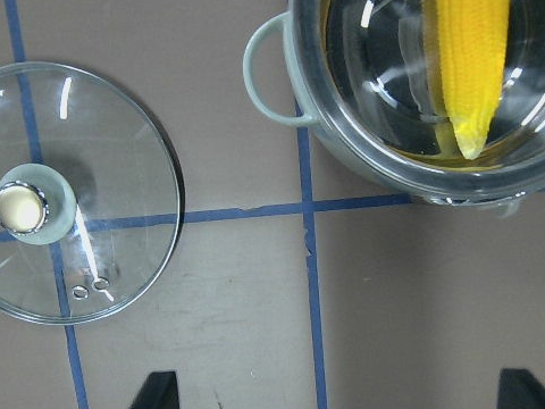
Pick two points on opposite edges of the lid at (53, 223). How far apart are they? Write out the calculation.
True size ≈ 23.6 cm
Opposite edges: (53, 64), (53, 323)
Size in the image = 323 - 64 = 259 px
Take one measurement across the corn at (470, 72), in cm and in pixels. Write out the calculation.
True size ≈ 4.2 cm
Opposite edges: (441, 72), (502, 72)
Size in the image = 502 - 441 = 61 px
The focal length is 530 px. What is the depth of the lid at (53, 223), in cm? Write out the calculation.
Depth = focal length * true size / size in the image = 530 * 23.6 / 259 = 48.3 cm
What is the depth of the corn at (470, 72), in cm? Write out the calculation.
Depth = focal length * true size / size in the image = 530 * 4.2 / 61 = 36.5 cm
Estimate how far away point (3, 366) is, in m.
0.517
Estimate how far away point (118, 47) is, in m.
0.452
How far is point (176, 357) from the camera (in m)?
0.515
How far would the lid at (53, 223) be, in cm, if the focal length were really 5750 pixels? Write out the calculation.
Depth = focal length * true size / size in the image = 5750 * 23.6 / 259 = 523.9 cm
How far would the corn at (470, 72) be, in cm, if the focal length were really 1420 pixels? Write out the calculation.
Depth = focal length * true size / size in the image = 1420 * 4.2 / 61 = 97.8 cm
